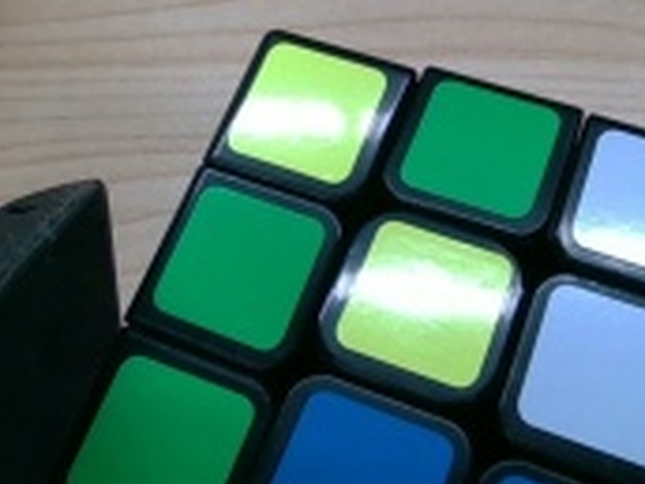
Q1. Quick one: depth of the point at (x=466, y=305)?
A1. 3.1 in.

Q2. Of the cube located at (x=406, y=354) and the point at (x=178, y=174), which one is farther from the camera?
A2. The point at (x=178, y=174).

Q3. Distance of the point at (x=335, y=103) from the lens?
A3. 3.5 in.

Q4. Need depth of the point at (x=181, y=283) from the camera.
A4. 3.3 in.

